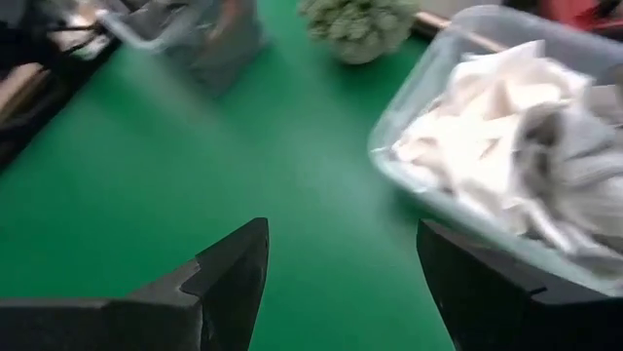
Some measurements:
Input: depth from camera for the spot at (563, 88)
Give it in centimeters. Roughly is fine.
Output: 26 cm
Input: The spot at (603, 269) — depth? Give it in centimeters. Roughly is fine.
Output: 24 cm
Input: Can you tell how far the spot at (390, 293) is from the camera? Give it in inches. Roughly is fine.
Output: 15 in
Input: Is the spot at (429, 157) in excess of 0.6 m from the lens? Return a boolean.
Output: false
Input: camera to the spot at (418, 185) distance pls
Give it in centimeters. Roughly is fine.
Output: 26 cm
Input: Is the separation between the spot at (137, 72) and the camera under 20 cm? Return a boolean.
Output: false
